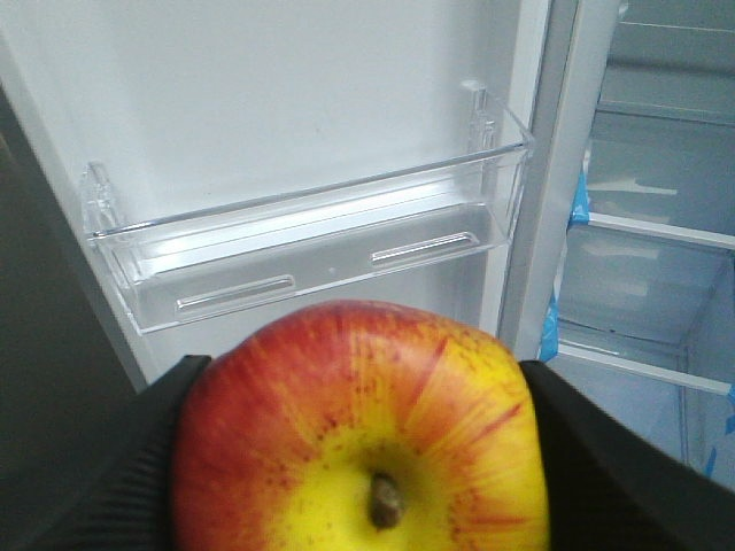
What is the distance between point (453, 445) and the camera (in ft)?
0.279

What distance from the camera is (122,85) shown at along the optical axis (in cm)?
33.5

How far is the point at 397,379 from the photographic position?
0.091 metres

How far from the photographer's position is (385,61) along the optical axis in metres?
0.360

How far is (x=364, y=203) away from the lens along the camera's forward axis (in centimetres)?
41.1

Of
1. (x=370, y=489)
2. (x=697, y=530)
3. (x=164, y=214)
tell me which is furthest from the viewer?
(x=164, y=214)

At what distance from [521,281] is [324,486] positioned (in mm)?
435

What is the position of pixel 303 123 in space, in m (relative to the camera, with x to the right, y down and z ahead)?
(-0.041, -0.086, 0.369)

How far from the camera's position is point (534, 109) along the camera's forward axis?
38.8cm

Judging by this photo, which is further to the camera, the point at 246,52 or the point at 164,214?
the point at 164,214

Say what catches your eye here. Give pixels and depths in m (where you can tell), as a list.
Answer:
- clear bin (311,254)
- apple (362,426): 0.089 m

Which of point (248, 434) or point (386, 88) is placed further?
point (386, 88)

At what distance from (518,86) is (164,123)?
0.225 meters

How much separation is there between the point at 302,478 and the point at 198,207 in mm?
351

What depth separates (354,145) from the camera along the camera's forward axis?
391 mm

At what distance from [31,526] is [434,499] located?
53 mm

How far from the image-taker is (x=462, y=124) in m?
0.402

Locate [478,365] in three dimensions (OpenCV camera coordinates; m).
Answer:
(0.018, 0.018, 0.091)
